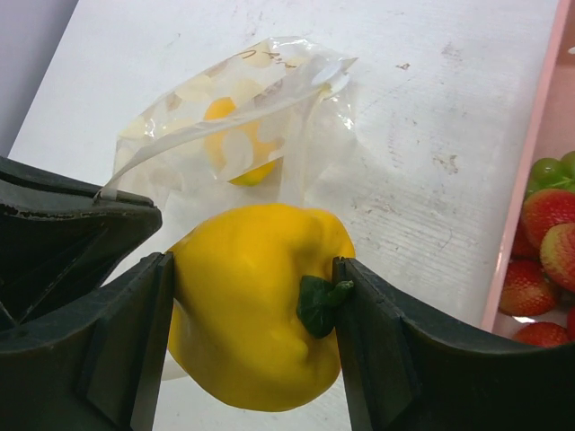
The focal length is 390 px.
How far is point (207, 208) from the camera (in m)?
0.395
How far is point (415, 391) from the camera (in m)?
0.071
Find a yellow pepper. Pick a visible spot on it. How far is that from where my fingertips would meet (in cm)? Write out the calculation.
Where the fingertips would meet: at (253, 262), depth ~ 14.9 cm
Yellow pepper: at (252, 334), depth ~ 12.1 cm
Forward = object depth - fingertip depth = 12.1 - 14.9 = -2.8 cm
Right of the fingertips ~ 0.0 cm
Down from the fingertips ~ 1.9 cm
Straight-line distance = sqrt(forward**2 + right**2 + down**2) = sqrt((-2.8)**2 + 0.0**2 + 1.9**2) = 3.4 cm
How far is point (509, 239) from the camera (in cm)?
21.7
